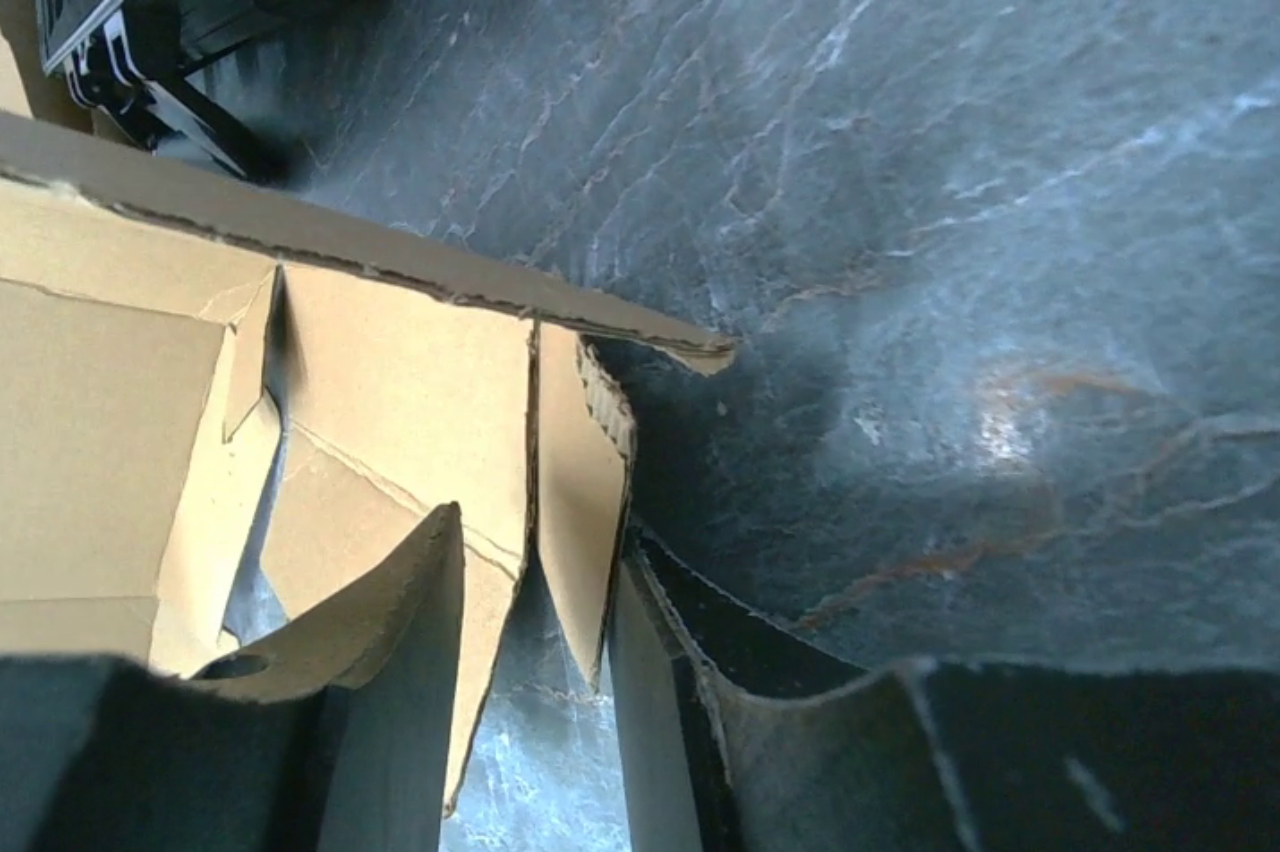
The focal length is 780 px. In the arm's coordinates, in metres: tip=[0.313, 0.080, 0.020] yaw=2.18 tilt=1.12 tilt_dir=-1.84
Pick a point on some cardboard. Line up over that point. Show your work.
Cardboard: pixel (457, 403)
Where the gripper would land: (573, 511)
Gap right in the picture ≈ -0.051 m
Gap up in the picture ≈ 0.018 m
Picture right, in the arm's axes = (cos(yaw), sin(yaw)) = (cos(2.18), sin(2.18)) = (-0.572, 0.820)
Picture up, in the arm's axes = (-sin(yaw), cos(yaw)) = (-0.820, -0.572)
Move = gap right × picture right + gap up × picture up = -0.051 × (-0.572, 0.820) + 0.018 × (-0.820, -0.572) = (0.014, -0.052) m
New position = tip + move = (0.313, 0.080) + (0.014, -0.052) = (0.327, 0.028) m
Distance to move = √(0.014² + (-0.052)²) = 0.054 m
Lined up to begin with (within 0.02 m)? 0.054 ≥ 0.02, so no
